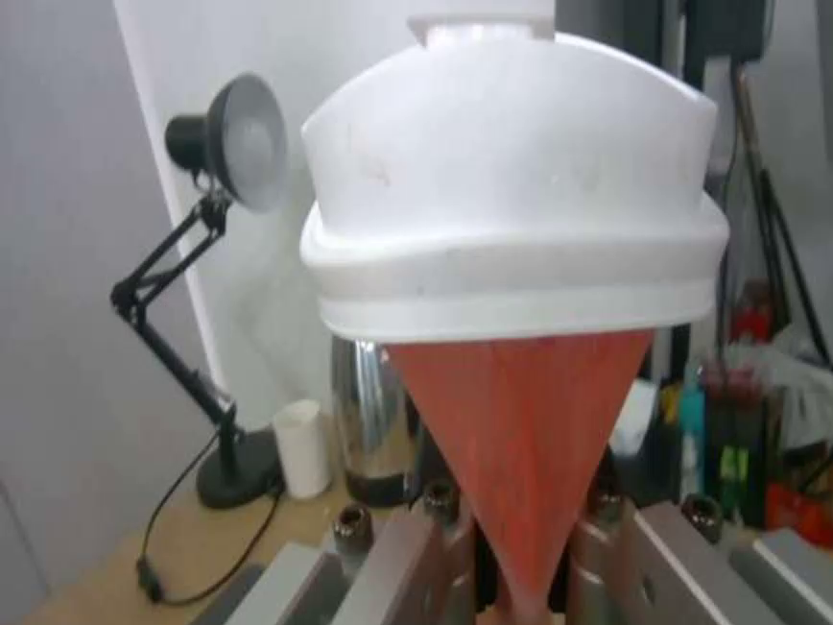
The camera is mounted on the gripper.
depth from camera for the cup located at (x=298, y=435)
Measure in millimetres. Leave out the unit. 665
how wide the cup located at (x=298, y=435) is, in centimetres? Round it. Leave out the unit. 7
